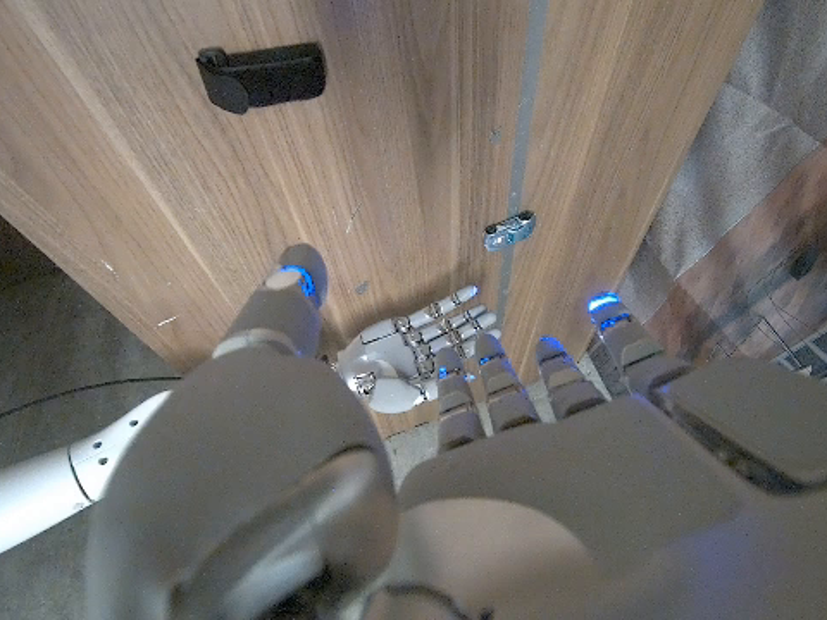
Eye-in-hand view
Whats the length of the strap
0.087 m.
